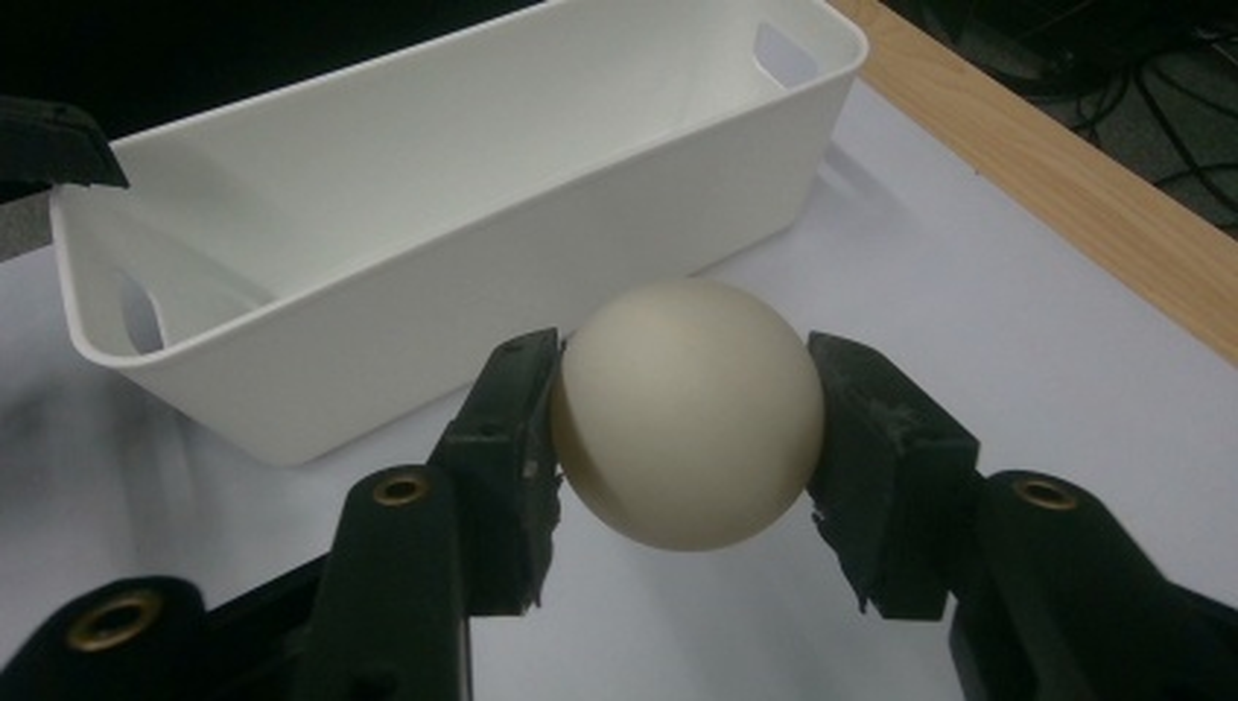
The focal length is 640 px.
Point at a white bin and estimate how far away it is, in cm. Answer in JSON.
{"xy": [401, 211], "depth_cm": 28.9}
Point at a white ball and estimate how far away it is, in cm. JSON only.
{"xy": [690, 401], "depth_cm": 8.4}
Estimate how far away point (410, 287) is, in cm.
19.8
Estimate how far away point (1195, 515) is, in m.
0.237
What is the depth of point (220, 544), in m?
0.236
